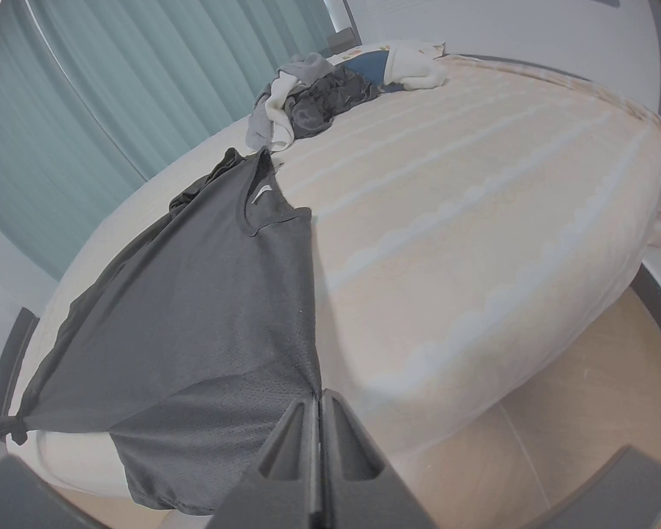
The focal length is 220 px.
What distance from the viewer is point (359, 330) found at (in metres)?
0.13

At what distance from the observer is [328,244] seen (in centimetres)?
17.8

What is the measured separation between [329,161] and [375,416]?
279 millimetres

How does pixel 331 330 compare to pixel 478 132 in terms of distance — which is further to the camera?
pixel 478 132

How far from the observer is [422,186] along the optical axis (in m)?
0.19

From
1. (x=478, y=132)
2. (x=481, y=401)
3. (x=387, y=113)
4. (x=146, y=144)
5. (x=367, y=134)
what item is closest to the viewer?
(x=481, y=401)

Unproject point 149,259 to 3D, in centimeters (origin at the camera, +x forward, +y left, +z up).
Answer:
(24.9, 24.7, 1.0)

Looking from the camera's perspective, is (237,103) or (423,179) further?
(237,103)

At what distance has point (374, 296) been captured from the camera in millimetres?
137

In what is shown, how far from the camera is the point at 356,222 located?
0.607 ft

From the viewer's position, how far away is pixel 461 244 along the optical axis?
0.14 meters

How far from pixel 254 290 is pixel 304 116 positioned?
1.150 feet

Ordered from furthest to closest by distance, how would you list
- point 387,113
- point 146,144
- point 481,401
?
point 146,144 > point 387,113 > point 481,401

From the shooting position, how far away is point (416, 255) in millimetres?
146

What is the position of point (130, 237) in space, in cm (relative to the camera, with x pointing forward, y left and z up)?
(42.5, 49.2, 7.6)

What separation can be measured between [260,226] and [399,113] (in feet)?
1.03

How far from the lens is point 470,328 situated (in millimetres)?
109

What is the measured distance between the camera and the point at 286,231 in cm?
18.5

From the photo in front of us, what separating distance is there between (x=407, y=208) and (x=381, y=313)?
0.10 meters

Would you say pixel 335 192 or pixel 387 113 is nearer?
pixel 335 192

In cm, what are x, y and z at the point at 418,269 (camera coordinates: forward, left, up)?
(13.9, -5.7, -0.3)

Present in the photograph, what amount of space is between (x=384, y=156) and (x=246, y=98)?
155.7 centimetres

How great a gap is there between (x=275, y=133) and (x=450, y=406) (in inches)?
17.99
